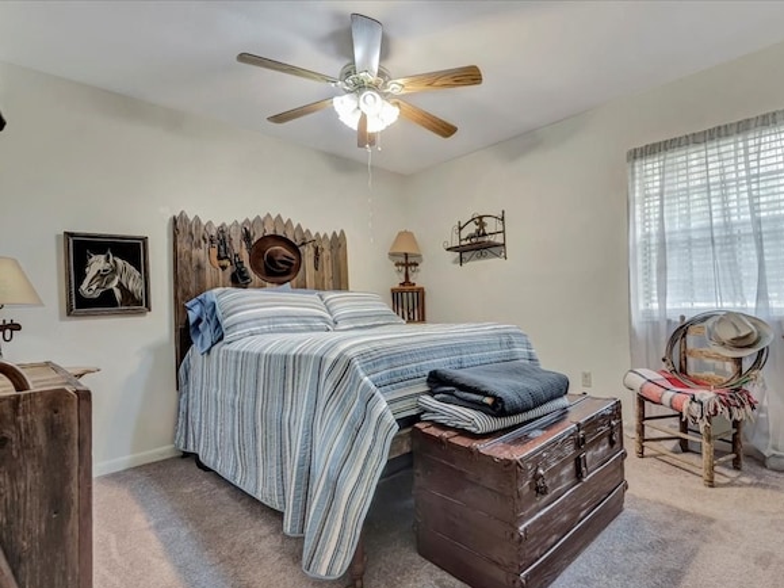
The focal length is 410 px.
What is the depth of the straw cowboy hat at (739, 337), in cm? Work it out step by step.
Opposite edges: (705, 334), (773, 334)
Physical span ≈ 37.7 cm
Apparent span = 773 - 705 = 68 px
Depth = focal length × physical span / apparent span = 410 × 37.7 / 68 = 227.3 cm
